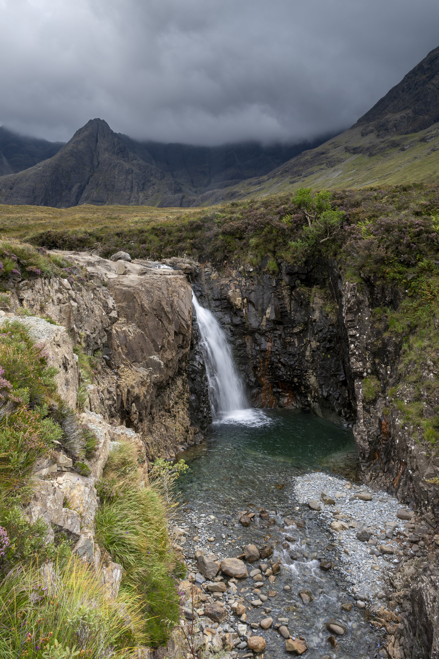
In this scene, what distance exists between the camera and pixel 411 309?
17.5 meters

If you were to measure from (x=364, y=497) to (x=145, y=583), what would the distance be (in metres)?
11.6

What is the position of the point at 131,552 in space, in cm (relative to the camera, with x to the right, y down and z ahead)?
(-184, 466, 646)

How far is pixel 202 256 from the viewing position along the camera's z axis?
32656 millimetres

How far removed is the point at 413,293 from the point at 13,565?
20215 millimetres

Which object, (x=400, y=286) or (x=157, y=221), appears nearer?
(x=400, y=286)

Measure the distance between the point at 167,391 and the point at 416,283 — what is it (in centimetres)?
1679

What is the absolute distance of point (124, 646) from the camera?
159 inches

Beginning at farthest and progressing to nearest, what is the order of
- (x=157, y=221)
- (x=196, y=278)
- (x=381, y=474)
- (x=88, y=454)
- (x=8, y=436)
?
1. (x=157, y=221)
2. (x=196, y=278)
3. (x=381, y=474)
4. (x=88, y=454)
5. (x=8, y=436)

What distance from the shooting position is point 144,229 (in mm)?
37875

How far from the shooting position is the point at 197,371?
79.0 feet

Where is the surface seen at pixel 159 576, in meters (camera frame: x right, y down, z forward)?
(-1.26, 5.17, 6.49)

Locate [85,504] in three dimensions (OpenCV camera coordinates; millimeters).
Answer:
(-2432, 3167, 5613)

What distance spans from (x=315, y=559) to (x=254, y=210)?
31303 mm

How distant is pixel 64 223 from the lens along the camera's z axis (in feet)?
168

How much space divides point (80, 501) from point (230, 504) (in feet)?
33.3

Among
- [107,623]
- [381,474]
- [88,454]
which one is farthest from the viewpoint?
[381,474]

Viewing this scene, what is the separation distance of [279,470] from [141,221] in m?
44.3

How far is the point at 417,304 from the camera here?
677 inches

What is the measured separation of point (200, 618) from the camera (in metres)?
8.49

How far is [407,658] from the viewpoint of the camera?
7492 mm

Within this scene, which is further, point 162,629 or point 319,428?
point 319,428

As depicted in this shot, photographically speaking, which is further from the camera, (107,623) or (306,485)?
(306,485)
